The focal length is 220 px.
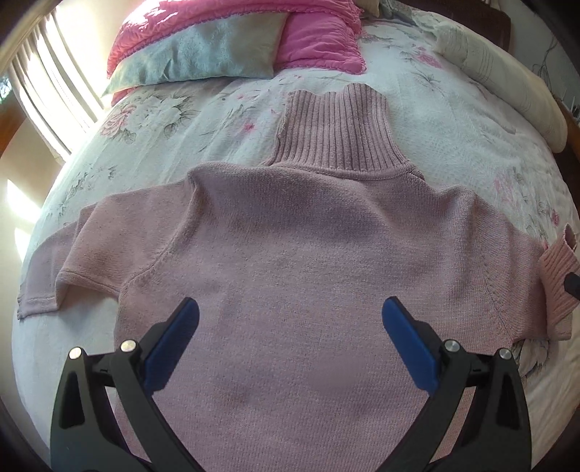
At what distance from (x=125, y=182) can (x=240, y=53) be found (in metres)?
0.313

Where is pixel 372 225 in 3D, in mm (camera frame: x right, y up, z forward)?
(80, 13, 208)

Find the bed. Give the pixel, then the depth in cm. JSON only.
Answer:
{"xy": [452, 127], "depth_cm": 25.3}

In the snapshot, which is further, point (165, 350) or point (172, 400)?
point (172, 400)

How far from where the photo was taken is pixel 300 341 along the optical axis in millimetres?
179

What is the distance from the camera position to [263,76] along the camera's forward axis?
0.331 m

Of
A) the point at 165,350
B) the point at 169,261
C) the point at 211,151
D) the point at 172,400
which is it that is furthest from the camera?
the point at 211,151

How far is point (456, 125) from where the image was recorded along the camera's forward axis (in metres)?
0.258

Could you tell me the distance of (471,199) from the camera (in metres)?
0.183

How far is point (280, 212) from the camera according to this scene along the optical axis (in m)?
0.225

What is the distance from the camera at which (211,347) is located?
0.597 ft

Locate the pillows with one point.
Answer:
(203, 55)

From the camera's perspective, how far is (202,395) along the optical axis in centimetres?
16.0

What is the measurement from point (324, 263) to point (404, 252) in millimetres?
80

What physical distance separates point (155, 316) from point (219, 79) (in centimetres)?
43.2

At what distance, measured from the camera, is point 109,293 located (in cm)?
20.4

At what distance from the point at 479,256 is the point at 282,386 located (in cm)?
24.4

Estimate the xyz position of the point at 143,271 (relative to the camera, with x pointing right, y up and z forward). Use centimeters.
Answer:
(-17.0, -3.7, 21.5)

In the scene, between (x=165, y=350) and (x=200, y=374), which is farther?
(x=200, y=374)
